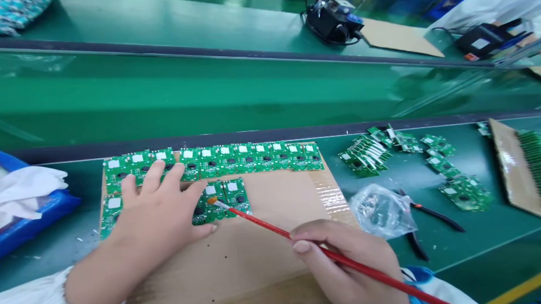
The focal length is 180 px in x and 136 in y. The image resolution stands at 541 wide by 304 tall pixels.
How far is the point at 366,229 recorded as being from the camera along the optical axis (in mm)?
316

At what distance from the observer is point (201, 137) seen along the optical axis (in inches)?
12.61

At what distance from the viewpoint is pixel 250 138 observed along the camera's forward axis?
1.180 feet

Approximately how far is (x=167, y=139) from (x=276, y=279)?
32.0 centimetres

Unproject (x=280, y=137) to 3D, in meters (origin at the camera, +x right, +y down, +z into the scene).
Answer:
(0.019, -0.040, 0.389)

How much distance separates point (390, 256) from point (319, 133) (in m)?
0.324

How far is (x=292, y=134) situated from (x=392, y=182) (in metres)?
0.251

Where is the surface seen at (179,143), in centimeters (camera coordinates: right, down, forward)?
(-16.3, -2.1, 30.7)

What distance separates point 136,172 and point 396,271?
0.304m

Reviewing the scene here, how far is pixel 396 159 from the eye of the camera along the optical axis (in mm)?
479

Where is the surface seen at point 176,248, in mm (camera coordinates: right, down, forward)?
(-91, 125, 160)

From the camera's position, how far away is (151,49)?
0.408 metres

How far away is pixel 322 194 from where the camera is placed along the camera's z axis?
0.324 metres

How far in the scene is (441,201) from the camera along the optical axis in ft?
1.517

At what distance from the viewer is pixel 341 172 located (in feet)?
1.342

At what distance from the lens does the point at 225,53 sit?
1.588 feet
